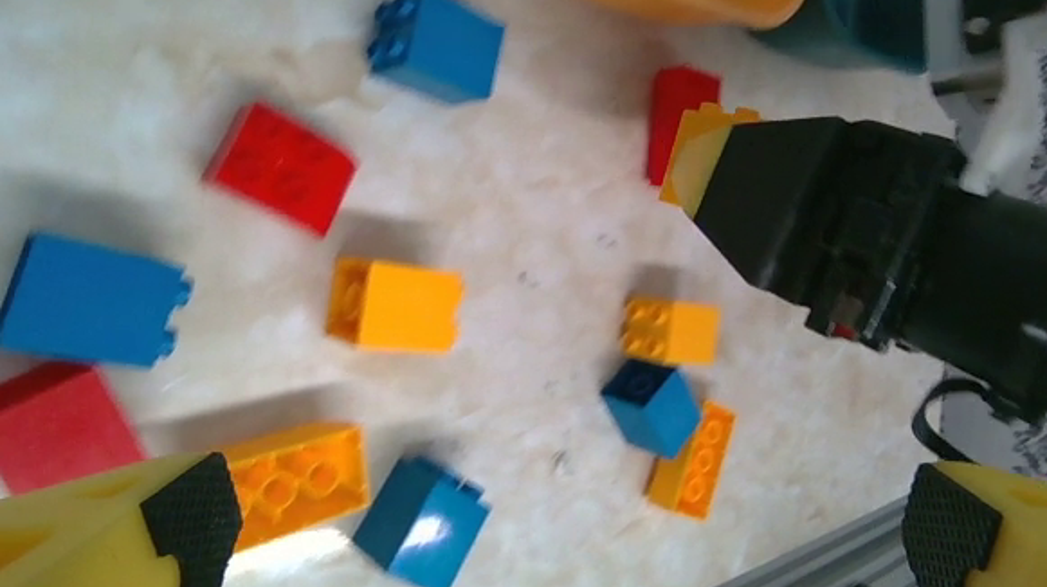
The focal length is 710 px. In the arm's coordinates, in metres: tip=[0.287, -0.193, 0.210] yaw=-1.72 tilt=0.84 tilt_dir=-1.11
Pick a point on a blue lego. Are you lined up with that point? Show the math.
Blue lego: pixel (85, 301)
Where the gripper would land if lowered straight down: (180, 326)
Error right in the picture: about -0.031 m
Error up in the picture: about 0.013 m
Picture right, in the arm's axes = (cos(yaw), sin(yaw)) = (cos(-1.72), sin(-1.72)) = (-0.149, -0.989)
Picture up, in the arm's axes = (-sin(yaw), cos(yaw)) = (0.989, -0.149)
Move = error right * picture right + error up * picture up = -0.031 * (-0.149, -0.989) + 0.013 * (0.989, -0.149) = (0.017, 0.029) m
Target = tip + move = (0.287, -0.193) + (0.017, 0.029) = (0.304, -0.164) m
Distance to move = sqrt(0.017^2 + 0.029^2) = 0.034 m
Lined up (within 0.02 m)? 0.034 >= 0.02, so no
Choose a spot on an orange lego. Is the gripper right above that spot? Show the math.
Orange lego: pixel (301, 476)
Where the gripper would land if lowered straight down: (180, 326)
Error right in the picture: about 0.034 m
Error up in the picture: about -0.053 m
Picture right, in the arm's axes = (cos(yaw), sin(yaw)) = (cos(-1.72), sin(-1.72)) = (-0.149, -0.989)
Picture up, in the arm's axes = (-sin(yaw), cos(yaw)) = (0.989, -0.149)
Move = error right * picture right + error up * picture up = 0.034 * (-0.149, -0.989) + (-0.053) * (0.989, -0.149) = (-0.057, -0.026) m
Target = tip + move = (0.287, -0.193) + (-0.057, -0.026) = (0.230, -0.219) m
Distance to move = sqrt((-0.057)^2 + (-0.026)^2) = 0.063 m
Lined up (within 0.02 m)? 0.063 >= 0.02, so no
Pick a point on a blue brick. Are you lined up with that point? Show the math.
Blue brick: pixel (651, 400)
Where the gripper would land if lowered straight down: (180, 326)
Error right in the picture: about 0.202 m
Error up in the picture: about -0.050 m
Picture right, in the arm's axes = (cos(yaw), sin(yaw)) = (cos(-1.72), sin(-1.72)) = (-0.149, -0.989)
Picture up, in the arm's axes = (-sin(yaw), cos(yaw)) = (0.989, -0.149)
Move = error right * picture right + error up * picture up = 0.202 * (-0.149, -0.989) + (-0.050) * (0.989, -0.149) = (-0.080, -0.192) m
Target = tip + move = (0.287, -0.193) + (-0.080, -0.192) = (0.207, -0.385) m
Distance to move = sqrt((-0.080)^2 + (-0.192)^2) = 0.208 m
Lined up (within 0.02 m)? 0.208 >= 0.02, so no
